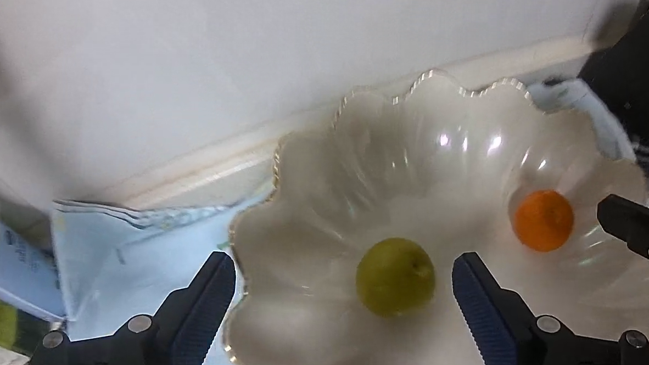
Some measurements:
A curtain is lowered over the photo from its top edge. Which of the green apple near <395, 273> or the orange near <544, 216> gets covered first?
(A) the orange
(B) the green apple
A
If the photo were rotated 180 degrees, which side of the orange near <544, 216> would the green apple near <395, 273> be on, right or left?
(A) right
(B) left
A
Turn the picture a full 360 degrees. Is the orange near <544, 216> now to the right or left of the green apple near <395, 273>?
(A) left
(B) right
B
